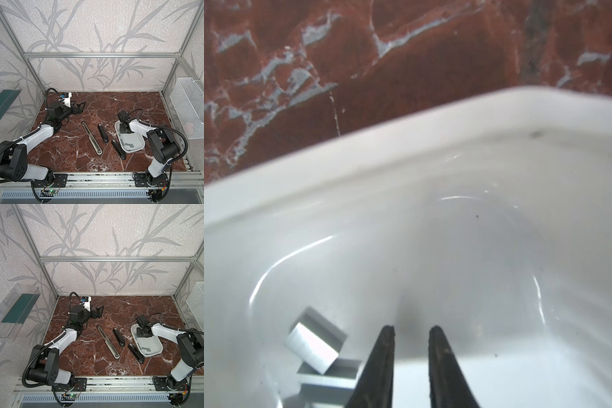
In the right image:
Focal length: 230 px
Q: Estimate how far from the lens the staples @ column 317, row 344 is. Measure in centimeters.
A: 10.0
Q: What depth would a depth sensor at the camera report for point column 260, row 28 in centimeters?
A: 9.6
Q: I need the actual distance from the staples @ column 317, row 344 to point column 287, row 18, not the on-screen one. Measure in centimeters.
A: 13.0
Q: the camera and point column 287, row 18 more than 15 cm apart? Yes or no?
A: No.
